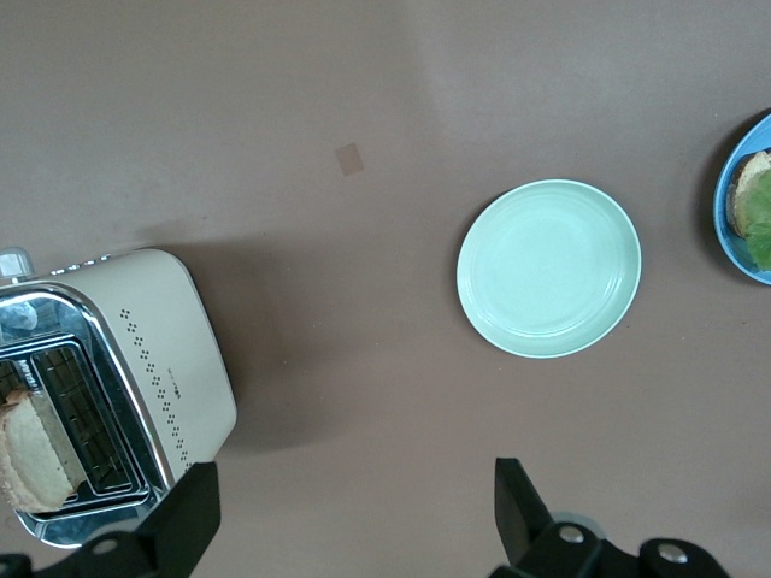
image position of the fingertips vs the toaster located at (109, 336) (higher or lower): Lower
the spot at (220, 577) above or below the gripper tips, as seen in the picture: Below
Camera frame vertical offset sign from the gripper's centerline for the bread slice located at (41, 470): Down
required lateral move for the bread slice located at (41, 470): Left
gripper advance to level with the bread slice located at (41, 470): 20.8 cm
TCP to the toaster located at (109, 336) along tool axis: 21.4 cm
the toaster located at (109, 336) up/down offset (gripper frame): Up 0.9 cm
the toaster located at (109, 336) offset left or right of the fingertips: Left 21.8 cm
